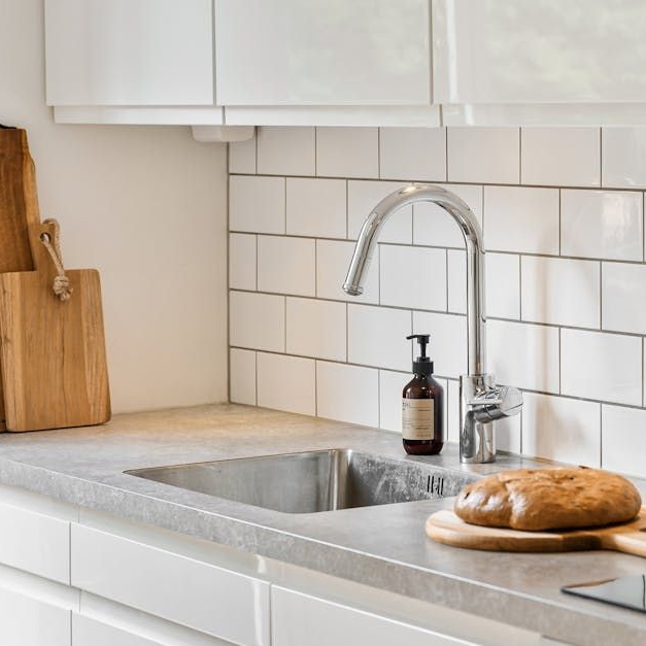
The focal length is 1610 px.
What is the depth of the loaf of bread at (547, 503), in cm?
202.1
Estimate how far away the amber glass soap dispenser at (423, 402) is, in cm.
265.4
